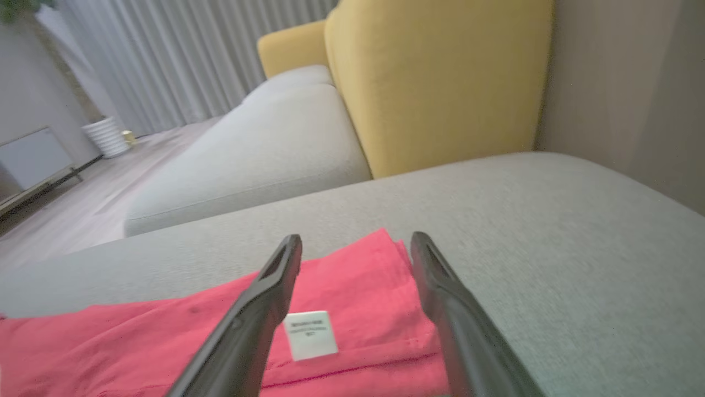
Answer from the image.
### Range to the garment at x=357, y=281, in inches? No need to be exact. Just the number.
8

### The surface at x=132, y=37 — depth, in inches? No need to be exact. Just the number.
114

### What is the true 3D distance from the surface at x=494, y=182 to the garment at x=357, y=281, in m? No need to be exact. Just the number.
0.23

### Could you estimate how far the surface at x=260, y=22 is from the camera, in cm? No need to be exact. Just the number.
298

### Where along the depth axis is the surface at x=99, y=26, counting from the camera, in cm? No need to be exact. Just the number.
281

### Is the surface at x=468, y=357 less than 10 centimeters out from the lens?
yes

